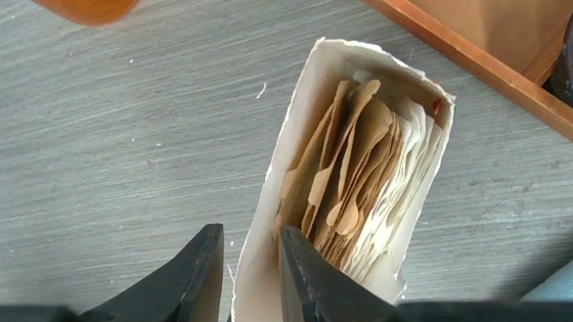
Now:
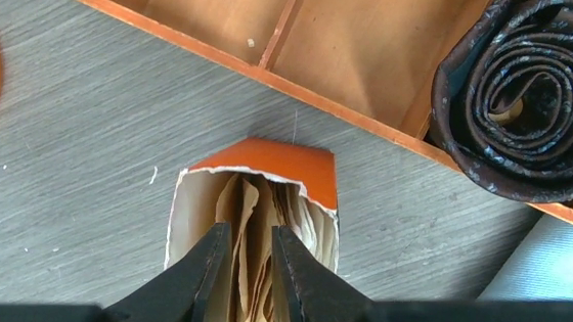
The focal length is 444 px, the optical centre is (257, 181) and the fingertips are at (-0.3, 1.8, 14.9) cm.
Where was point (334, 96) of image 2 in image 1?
[458, 33]
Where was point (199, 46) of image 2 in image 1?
out of view
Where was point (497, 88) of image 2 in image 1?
out of view
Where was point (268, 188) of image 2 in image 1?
[386, 85]
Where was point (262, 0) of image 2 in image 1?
out of view
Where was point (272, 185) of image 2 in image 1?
[396, 78]
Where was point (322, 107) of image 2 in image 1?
[445, 39]
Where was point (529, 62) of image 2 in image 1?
out of view
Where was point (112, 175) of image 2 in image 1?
[223, 84]
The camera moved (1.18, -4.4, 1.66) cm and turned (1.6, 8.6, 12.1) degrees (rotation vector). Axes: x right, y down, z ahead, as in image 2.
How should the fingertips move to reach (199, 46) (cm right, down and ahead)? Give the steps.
Same point in image 1: out of view, so can't triangulate
Estimated depth ≈ 21.6 cm
Right of the camera = (x − centre x) × depth / focal length = (199 − 257) × 21.6 / 444 = -2.8 cm
Down from the camera = (y − centre y) × depth / focal length = (46 − 181) × 21.6 / 444 = -6.6 cm
From the fingertips = (right, down, depth) − fingertips = (-2.8, -6.6, 21.6) − (-0.3, 1.8, 14.9) = (-2.5, -8.4, 6.7) cm
Would the fingertips close on that exact spot? no
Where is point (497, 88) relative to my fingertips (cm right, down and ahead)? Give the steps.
Same point in image 1: out of view, so can't triangulate
Estimated depth ≈ 21.8 cm
Right of the camera = (x − centre x) × depth / focal length = (497 − 257) × 21.8 / 444 = 11.8 cm
Down from the camera = (y − centre y) × depth / focal length = (88 − 181) × 21.8 / 444 = -4.6 cm
From the fingertips = (right, down, depth) − fingertips = (11.8, -4.6, 21.8) − (-0.3, 1.8, 14.9) = (12.1, -6.4, 6.9) cm
Would the fingertips close on that exact spot? no
